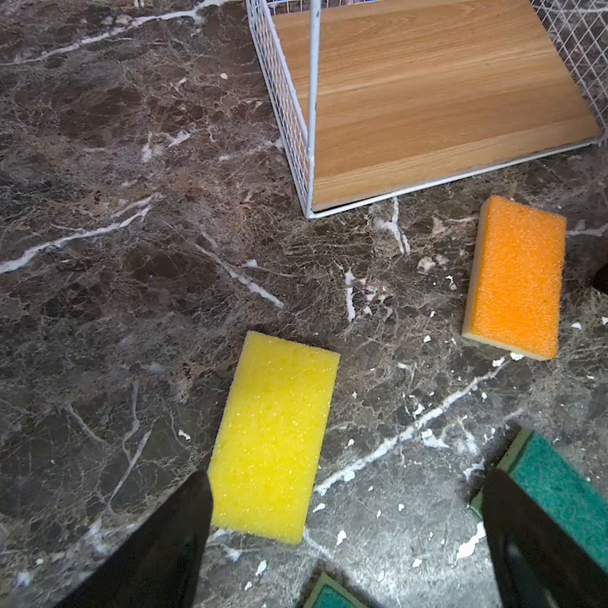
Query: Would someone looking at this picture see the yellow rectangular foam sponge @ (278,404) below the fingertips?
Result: no
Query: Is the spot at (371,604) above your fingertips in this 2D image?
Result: no
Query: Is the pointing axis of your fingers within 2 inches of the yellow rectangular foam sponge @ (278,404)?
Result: no
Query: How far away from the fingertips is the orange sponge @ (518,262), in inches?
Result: 9.7
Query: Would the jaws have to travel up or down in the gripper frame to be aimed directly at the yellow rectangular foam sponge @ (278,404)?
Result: down
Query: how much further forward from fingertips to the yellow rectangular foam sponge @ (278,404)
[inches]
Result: 4.5
